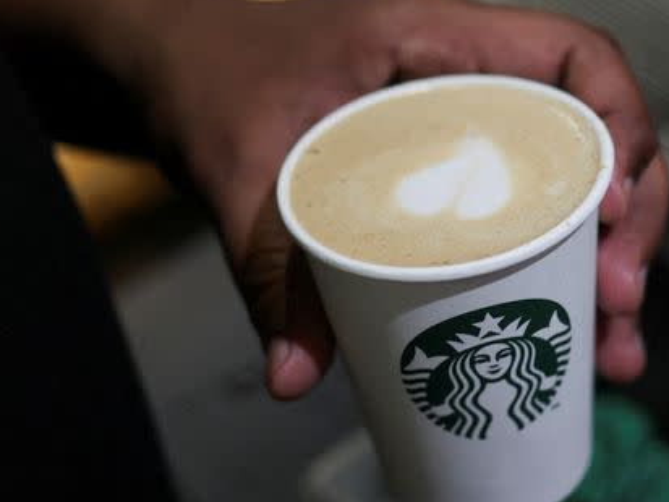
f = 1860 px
The white paper cup located at column 481, row 379 lies at roughly 17.5 in from the camera.
The distance from the camera to the cup rim located at column 472, row 264 is 16.4 in.
Of the pair the spot at column 415, row 151 and the spot at column 120, row 41, the one farther out is the spot at column 120, row 41.
The distance between the lens and the coffee drink located at column 444, row 175 is 17.5 in.
Seen from the camera, the spot at column 272, row 472 lies at a depth of 24.3 in.
The Euclidean distance from the white paper cup located at column 481, row 379 to the coffee drink located at column 444, row 175 measures 2.0 in.
distance from the spot at column 272, row 472 to the cup rim located at column 472, row 264 is roughly 8.7 in
